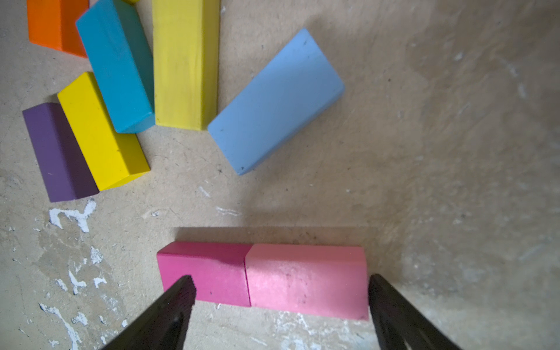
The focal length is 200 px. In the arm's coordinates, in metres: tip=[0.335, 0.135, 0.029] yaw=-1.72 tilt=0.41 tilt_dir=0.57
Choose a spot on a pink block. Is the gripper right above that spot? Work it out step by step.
Pink block: pixel (306, 282)
Spot straight below the gripper: (282, 280)
Offset right in the picture ≈ 0.013 m
Offset up in the picture ≈ 0.002 m
Picture right, in the arm's axes = (cos(yaw), sin(yaw)) = (cos(-1.72), sin(-1.72)) = (-0.149, -0.989)
Picture up, in the arm's axes = (-sin(yaw), cos(yaw)) = (0.989, -0.149)
Move = offset right · picture right + offset up · picture up = 0.013 · (-0.149, -0.989) + 0.002 · (0.989, -0.149) = (0.000, -0.013) m
Target = tip + move = (0.335, 0.135) + (0.000, -0.013) = (0.335, 0.122) m
Distance to move = √(0.000² + (-0.013)²) = 0.013 m
Lined up (within 0.02 m)? 0.013 < 0.02, so yes
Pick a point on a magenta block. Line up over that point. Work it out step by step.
Magenta block: pixel (205, 273)
Spot straight below the gripper: (282, 280)
Offset right in the picture ≈ -0.045 m
Offset up in the picture ≈ -0.005 m (measured parallel to the ground, though from here the point appears above the landing spot)
Picture right, in the arm's axes = (cos(yaw), sin(yaw)) = (cos(-1.72), sin(-1.72)) = (-0.149, -0.989)
Picture up, in the arm's axes = (-sin(yaw), cos(yaw)) = (0.989, -0.149)
Move = offset right · picture right + offset up · picture up = -0.045 · (-0.149, -0.989) + (-0.005) · (0.989, -0.149) = (0.002, 0.045) m
Target = tip + move = (0.335, 0.135) + (0.002, 0.045) = (0.337, 0.180) m
Distance to move = √(0.002² + 0.045²) = 0.045 m
Lined up before moving (within 0.02 m)? 0.045 ≥ 0.02, so no
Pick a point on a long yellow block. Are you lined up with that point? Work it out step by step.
Long yellow block: pixel (185, 60)
Spot straight below the gripper: (282, 280)
Offset right in the picture ≈ -0.050 m
Offset up in the picture ≈ 0.101 m
Picture right, in the arm's axes = (cos(yaw), sin(yaw)) = (cos(-1.72), sin(-1.72)) = (-0.149, -0.989)
Picture up, in the arm's axes = (-sin(yaw), cos(yaw)) = (0.989, -0.149)
Move = offset right · picture right + offset up · picture up = -0.050 · (-0.149, -0.989) + 0.101 · (0.989, -0.149) = (0.107, 0.034) m
Target = tip + move = (0.335, 0.135) + (0.107, 0.034) = (0.442, 0.169) m
Distance to move = √(0.107² + 0.034²) = 0.112 m
Lined up (within 0.02 m)? 0.112 ≥ 0.02, so no
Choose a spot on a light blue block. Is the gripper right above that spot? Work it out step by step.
Light blue block: pixel (275, 103)
Spot straight below the gripper: (282, 280)
Offset right in the picture ≈ -0.004 m
Offset up in the picture ≈ 0.080 m
Picture right, in the arm's axes = (cos(yaw), sin(yaw)) = (cos(-1.72), sin(-1.72)) = (-0.149, -0.989)
Picture up, in the arm's axes = (-sin(yaw), cos(yaw)) = (0.989, -0.149)
Move = offset right · picture right + offset up · picture up = -0.004 · (-0.149, -0.989) + 0.080 · (0.989, -0.149) = (0.080, -0.008) m
Target = tip + move = (0.335, 0.135) + (0.080, -0.008) = (0.415, 0.127) m
Distance to move = √(0.080² + (-0.008)²) = 0.080 m
Lined up (within 0.02 m)? 0.080 ≥ 0.02, so no
